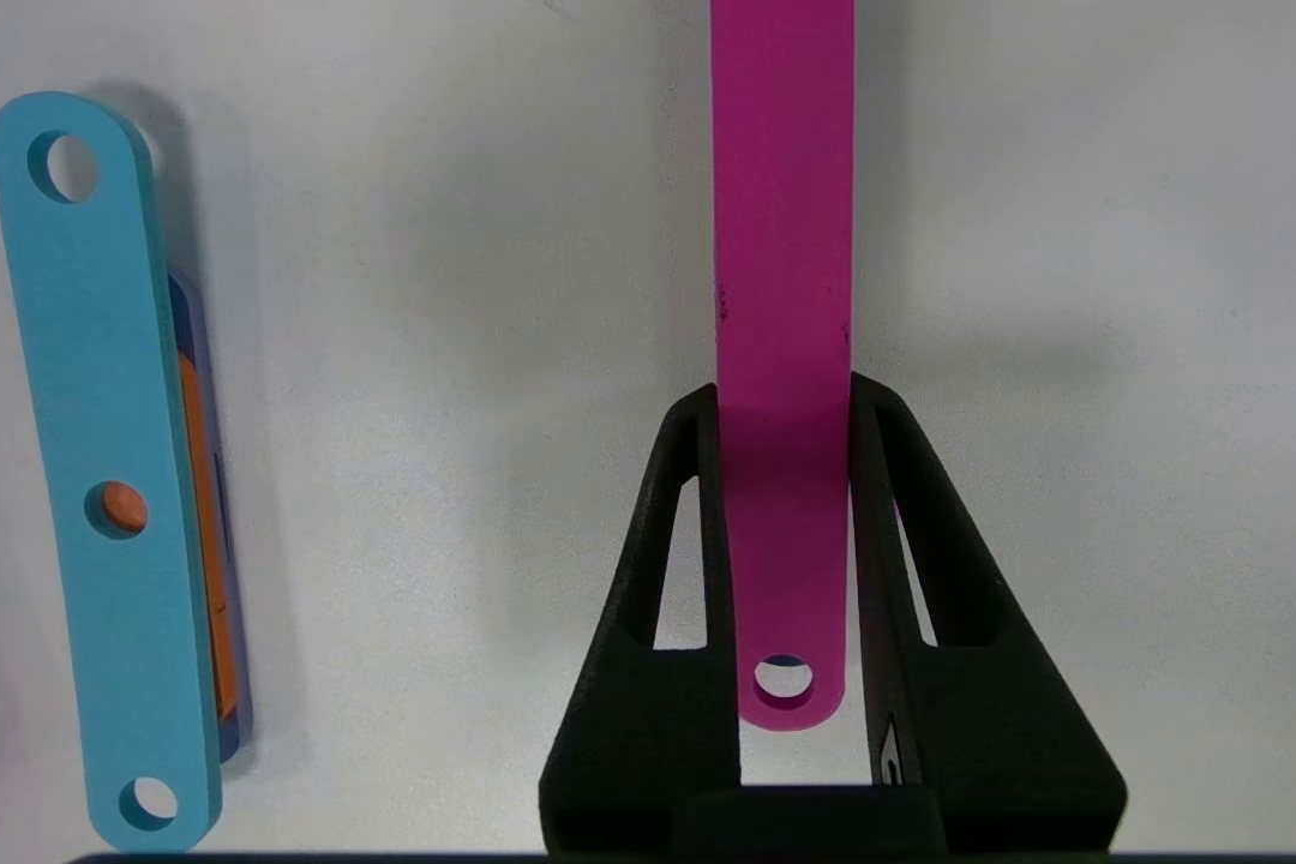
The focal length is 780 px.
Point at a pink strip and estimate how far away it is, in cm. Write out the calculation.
Position in the image: (781, 43)
Edges: (718, 364), (850, 364)
Span in pixels = 850 − 718 = 132 px
True span ≈ 1.9 cm
Depth = focal length × true span / span in pixels = 780 × 1.9 / 132 = 11.2 cm
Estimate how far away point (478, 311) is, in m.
0.122
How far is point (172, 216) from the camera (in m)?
0.118
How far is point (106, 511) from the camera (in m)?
0.121
